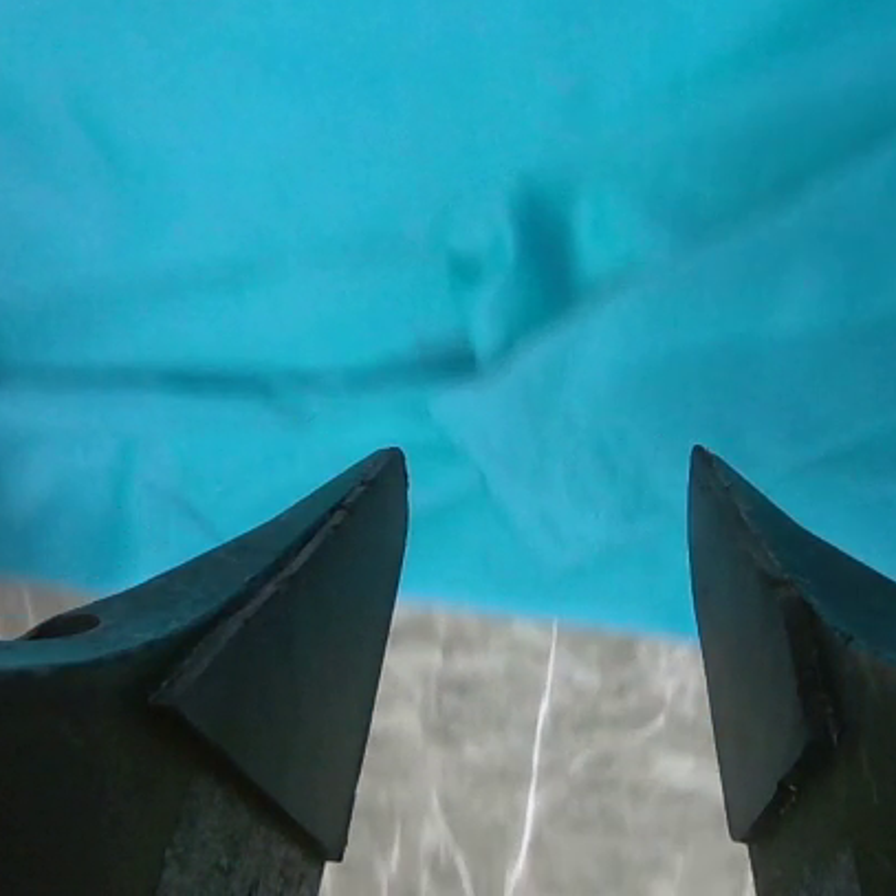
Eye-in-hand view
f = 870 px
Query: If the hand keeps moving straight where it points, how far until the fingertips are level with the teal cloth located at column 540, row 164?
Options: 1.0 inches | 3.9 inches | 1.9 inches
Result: 3.9 inches
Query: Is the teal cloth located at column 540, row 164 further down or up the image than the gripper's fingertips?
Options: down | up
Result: up
